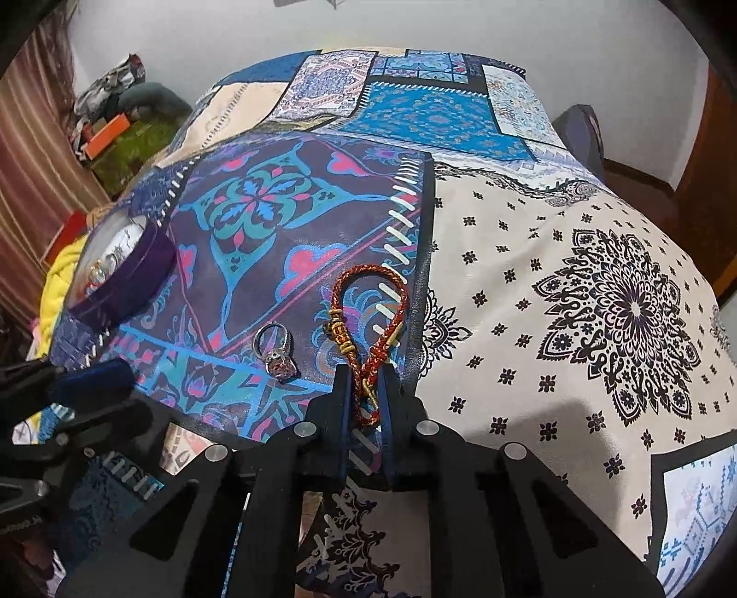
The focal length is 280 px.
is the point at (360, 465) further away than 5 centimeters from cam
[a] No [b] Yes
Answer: b
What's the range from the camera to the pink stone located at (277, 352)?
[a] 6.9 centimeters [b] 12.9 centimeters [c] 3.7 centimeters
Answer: b
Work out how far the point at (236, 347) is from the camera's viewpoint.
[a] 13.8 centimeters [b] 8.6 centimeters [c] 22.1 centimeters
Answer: a
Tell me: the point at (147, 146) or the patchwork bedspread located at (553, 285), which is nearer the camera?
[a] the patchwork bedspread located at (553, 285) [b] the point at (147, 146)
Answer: a
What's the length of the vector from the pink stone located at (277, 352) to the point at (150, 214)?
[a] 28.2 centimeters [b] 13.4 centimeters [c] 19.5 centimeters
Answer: c
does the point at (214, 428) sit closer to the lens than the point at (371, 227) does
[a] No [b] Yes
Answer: b
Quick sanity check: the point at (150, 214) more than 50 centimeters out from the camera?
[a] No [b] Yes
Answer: a
